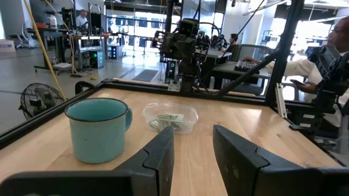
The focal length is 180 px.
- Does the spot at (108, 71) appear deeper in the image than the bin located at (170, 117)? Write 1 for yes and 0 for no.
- 1
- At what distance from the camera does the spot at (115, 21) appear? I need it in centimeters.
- 459 centimeters
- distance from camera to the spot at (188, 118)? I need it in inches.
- 19 inches
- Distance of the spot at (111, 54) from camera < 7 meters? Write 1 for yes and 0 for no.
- 1
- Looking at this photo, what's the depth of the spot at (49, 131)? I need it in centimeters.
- 41 centimeters
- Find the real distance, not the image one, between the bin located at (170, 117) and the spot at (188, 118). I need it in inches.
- 2 inches
